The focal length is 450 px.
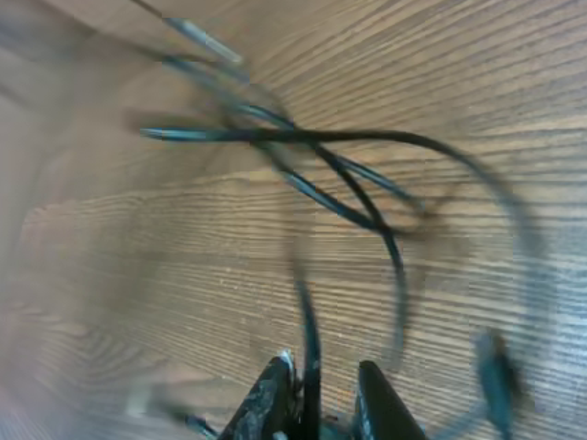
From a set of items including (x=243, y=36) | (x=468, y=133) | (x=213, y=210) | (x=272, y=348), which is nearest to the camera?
(x=468, y=133)

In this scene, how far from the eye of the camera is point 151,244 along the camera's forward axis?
46.7cm

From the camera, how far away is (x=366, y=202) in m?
0.273

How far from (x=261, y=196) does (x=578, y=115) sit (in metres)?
0.226

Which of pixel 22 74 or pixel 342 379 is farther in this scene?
pixel 22 74

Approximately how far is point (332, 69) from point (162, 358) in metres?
0.277

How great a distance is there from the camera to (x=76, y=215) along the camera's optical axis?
66.6 cm

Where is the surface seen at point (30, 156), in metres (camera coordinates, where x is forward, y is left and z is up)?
(0.910, 0.508, 0.123)

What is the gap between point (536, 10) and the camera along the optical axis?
22.4cm

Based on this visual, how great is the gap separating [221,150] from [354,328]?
0.763 ft

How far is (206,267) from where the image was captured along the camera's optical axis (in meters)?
0.381

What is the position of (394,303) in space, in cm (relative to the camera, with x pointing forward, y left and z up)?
(23.8, -5.5, -4.5)

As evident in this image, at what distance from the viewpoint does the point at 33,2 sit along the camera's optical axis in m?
0.896

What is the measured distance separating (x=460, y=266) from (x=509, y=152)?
6.2 centimetres

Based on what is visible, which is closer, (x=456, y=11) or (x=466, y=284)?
(x=466, y=284)

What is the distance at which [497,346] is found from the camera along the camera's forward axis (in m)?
0.192

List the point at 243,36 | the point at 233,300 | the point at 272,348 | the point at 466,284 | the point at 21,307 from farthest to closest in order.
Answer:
the point at 21,307 → the point at 243,36 → the point at 233,300 → the point at 272,348 → the point at 466,284

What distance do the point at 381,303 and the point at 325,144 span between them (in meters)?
0.126

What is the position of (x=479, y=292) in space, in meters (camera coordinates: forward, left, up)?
(0.206, -0.089, -0.035)

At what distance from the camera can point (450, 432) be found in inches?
7.77

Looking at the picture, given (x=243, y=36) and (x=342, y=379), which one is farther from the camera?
(x=243, y=36)

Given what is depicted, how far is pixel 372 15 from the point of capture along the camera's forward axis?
1.047 feet

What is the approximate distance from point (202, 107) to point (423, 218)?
1.018ft
